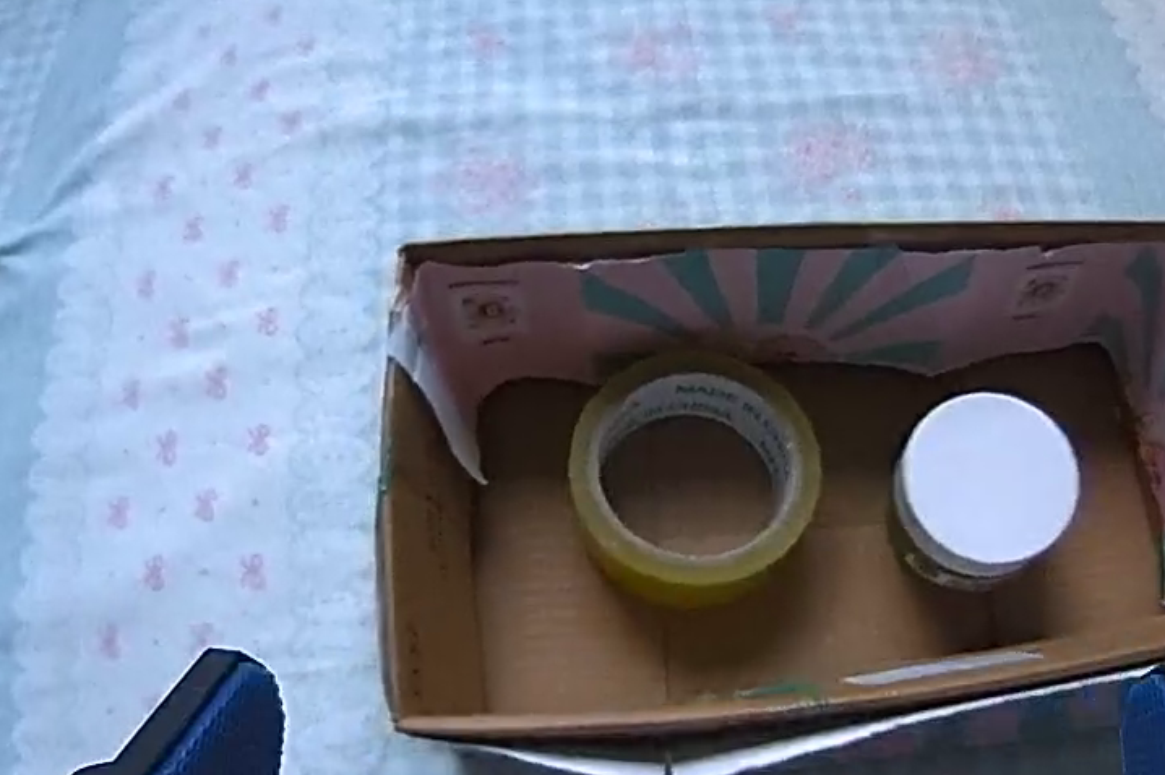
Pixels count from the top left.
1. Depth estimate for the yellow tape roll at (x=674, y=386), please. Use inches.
Around 15.6 in.
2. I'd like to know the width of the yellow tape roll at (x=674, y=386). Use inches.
I'd estimate 3.9 in.
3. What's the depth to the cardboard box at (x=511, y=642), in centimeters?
37.5 cm or so.
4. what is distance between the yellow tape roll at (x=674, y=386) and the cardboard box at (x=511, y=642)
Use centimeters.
I'd say 12.0 cm.
